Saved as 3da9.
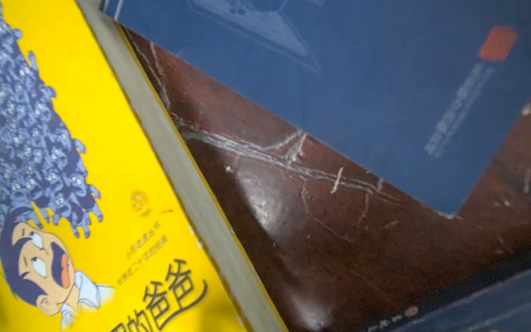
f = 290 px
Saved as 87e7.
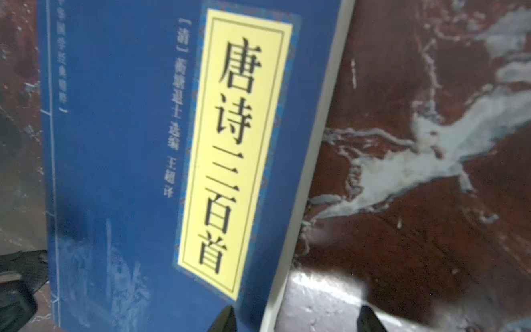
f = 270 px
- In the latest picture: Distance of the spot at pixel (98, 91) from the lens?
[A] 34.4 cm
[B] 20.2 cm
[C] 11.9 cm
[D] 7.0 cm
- C
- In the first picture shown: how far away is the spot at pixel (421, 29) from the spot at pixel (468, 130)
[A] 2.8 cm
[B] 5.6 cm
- A
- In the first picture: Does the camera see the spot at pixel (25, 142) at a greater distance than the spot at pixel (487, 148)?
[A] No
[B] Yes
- B
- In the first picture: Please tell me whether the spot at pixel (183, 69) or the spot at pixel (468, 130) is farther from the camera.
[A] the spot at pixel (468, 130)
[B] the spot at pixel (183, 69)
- B
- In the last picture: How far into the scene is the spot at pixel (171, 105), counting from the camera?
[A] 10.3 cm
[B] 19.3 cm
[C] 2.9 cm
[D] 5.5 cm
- A
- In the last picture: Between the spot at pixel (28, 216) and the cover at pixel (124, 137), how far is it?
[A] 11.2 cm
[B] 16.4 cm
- A
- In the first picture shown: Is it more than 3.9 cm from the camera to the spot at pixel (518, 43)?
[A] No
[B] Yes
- B
